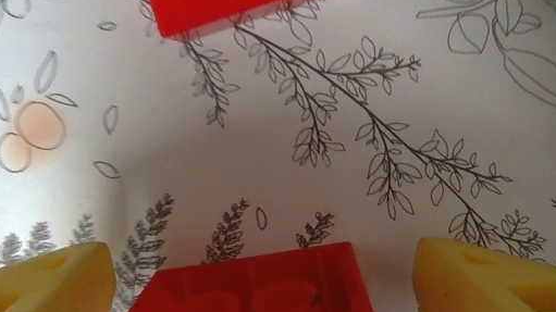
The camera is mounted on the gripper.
What's the fingertip-to-target distance if the target is the red lego @ column 291, row 304?
0.017 m
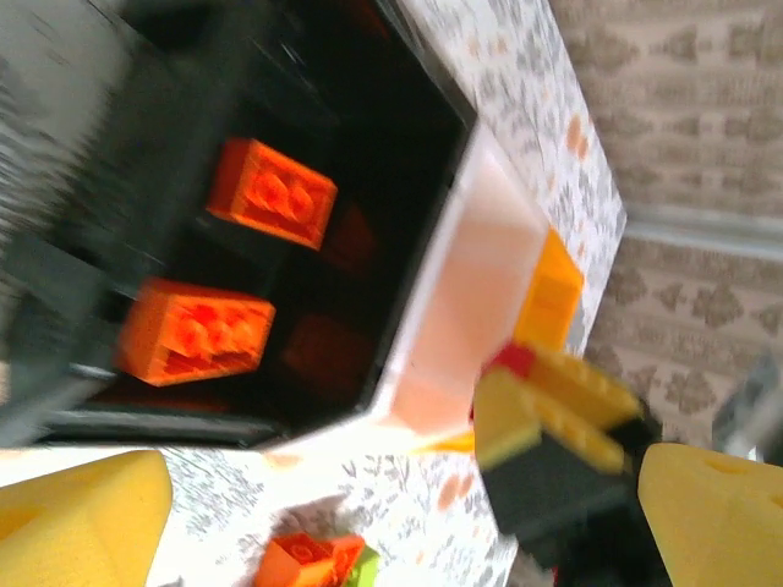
What's the fingertip-to-target distance if the target is the orange lego @ column 267, row 192?
A) 0.144 m
B) 0.290 m
A) 0.144 m
